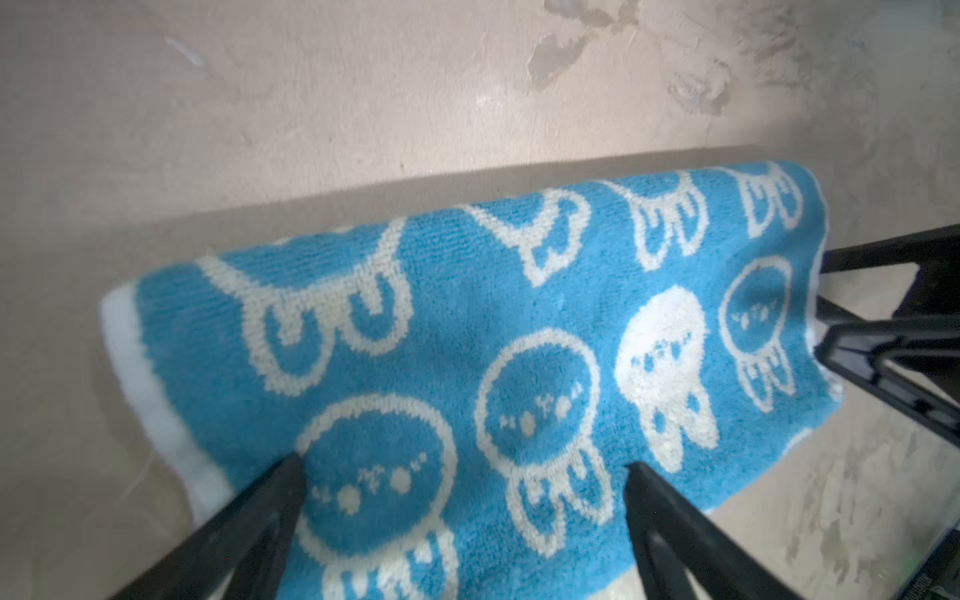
camera view, up or down, to get the fingers pointed at the cloth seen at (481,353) Answer: Up.
Camera distance of the cloth? Roughly is fine. Answer: 11 cm.
